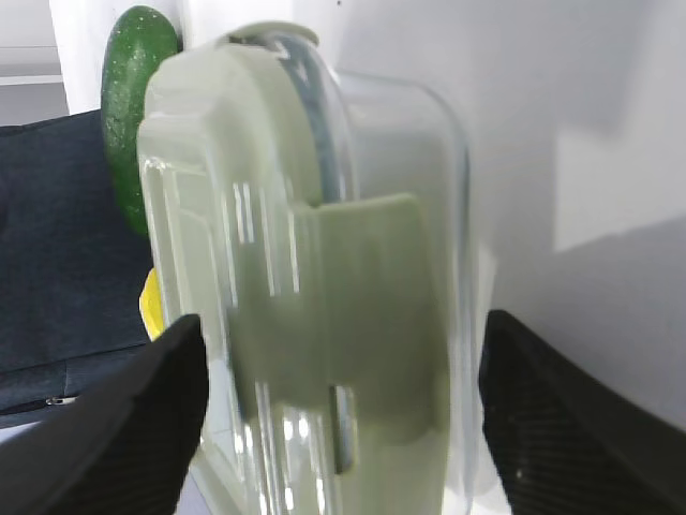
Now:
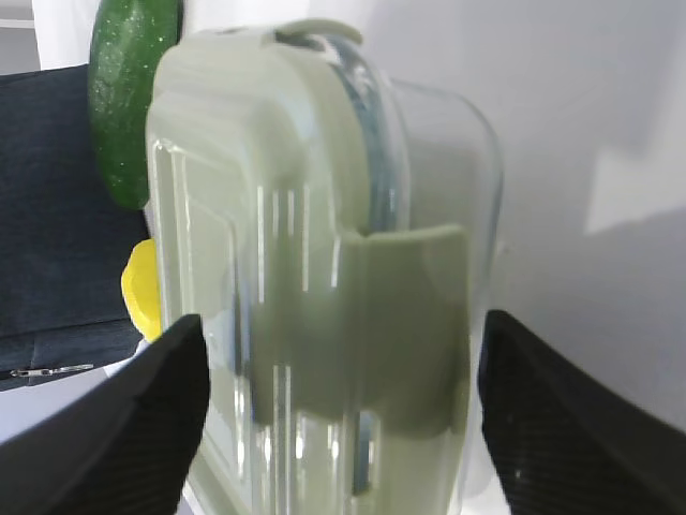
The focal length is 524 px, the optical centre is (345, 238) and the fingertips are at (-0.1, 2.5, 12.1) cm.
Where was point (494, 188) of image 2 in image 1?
[460, 171]
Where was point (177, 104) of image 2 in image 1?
[158, 120]
